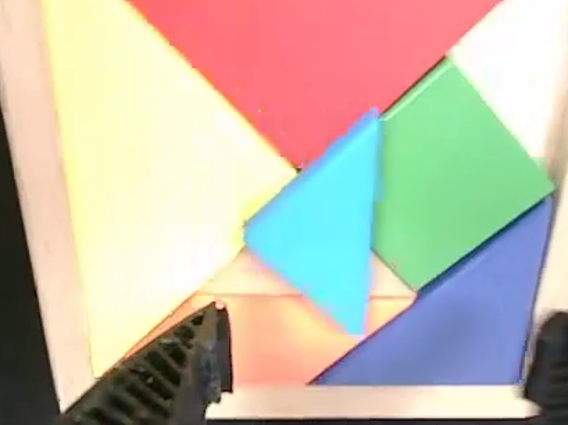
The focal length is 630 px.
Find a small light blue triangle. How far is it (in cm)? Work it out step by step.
Location: (322, 225)
Opposite edges: (257, 213), (372, 222)
Span in pixels = √((372 - 257)² + (222 - 213)²) = 115 px
Physical span ≈ 2.3 cm
Depth = focal length · physical span / span in pixels = 630 · 2.3 / 115 = 12.6 cm
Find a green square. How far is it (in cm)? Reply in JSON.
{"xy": [457, 178], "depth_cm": 12.8}
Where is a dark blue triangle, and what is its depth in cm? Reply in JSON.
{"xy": [454, 327], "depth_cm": 14.7}
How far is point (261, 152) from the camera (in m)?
0.126
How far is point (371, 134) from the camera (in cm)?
11.8
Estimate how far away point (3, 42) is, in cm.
11.6
